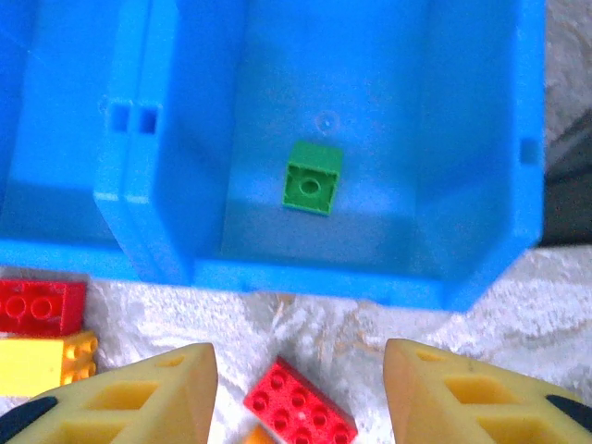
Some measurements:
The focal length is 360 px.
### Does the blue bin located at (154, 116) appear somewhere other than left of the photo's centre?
No.

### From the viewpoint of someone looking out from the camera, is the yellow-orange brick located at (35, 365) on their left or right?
Left.

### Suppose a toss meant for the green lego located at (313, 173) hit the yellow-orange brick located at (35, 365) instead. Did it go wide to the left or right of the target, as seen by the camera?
Left.

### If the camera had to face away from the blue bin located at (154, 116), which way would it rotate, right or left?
Right.

